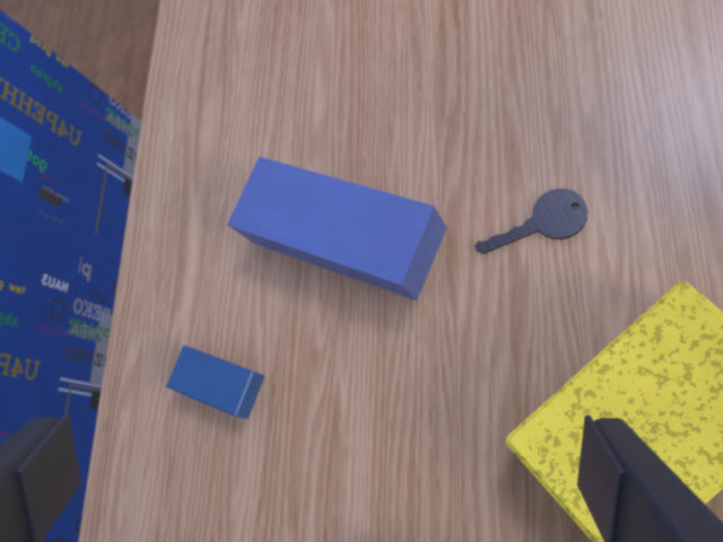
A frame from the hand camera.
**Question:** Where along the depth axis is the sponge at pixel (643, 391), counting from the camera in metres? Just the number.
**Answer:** 0.263

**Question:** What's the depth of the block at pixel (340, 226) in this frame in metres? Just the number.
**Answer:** 0.337

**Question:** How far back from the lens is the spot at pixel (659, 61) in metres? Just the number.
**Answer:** 0.339

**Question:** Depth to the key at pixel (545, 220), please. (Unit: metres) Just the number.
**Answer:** 0.331

